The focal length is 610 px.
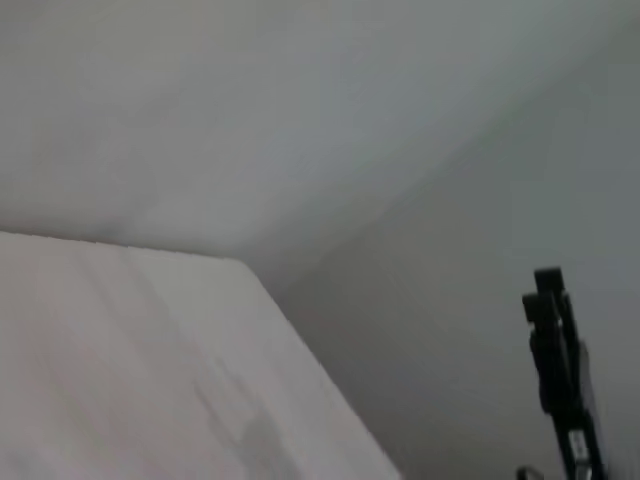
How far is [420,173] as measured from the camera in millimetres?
968

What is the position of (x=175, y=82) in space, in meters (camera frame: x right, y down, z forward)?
(-0.100, -0.117, 0.446)

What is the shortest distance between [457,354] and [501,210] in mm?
242

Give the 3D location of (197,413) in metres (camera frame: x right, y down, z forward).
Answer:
(-0.093, 0.137, 0.490)

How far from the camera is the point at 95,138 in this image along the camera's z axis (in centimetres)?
44.5

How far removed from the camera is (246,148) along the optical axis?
1.936 feet

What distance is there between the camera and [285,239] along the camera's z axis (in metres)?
0.855

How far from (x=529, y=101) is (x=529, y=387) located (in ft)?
1.469

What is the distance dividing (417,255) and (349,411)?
335mm

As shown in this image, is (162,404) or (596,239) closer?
(162,404)

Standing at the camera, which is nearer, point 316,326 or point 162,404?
point 162,404

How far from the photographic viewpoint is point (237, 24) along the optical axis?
1.421 ft

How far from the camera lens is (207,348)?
57.5 cm

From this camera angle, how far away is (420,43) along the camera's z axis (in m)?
0.620

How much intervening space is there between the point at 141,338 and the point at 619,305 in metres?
0.733

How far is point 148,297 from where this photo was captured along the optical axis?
550mm

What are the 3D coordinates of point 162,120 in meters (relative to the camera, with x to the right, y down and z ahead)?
(-0.117, -0.095, 0.474)

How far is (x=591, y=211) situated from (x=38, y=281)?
31.36 inches

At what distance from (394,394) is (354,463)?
1.167 ft

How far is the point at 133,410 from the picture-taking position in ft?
1.406

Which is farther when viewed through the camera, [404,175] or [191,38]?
[404,175]
